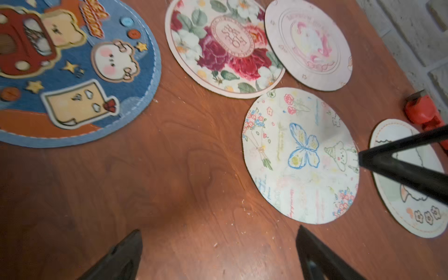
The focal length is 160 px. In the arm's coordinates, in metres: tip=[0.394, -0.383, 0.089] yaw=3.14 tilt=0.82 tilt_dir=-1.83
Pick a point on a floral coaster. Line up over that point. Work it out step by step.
Floral coaster: at (220, 47)
Where the gripper would land: (203, 218)
Offset right in the picture ≈ 0.016 m
Offset up in the picture ≈ 0.205 m
Picture right, in the arm's axes = (cos(yaw), sin(yaw)) = (cos(3.14), sin(3.14)) = (-1.000, 0.002)
Picture up, in the arm's axes = (-sin(yaw), cos(yaw)) = (-0.002, -1.000)
Move = offset right × picture right + offset up × picture up = 0.016 × (-1.000, 0.002) + 0.205 × (-0.002, -1.000) = (-0.016, -0.205) m
New position = tip + move = (0.394, -0.383) + (-0.016, -0.205) = (0.378, -0.588) m
Length of the move = √((-0.016)² + (-0.205)²) = 0.206 m
Lined up before the move (within 0.02 m)? 0.206 ≥ 0.02, so no
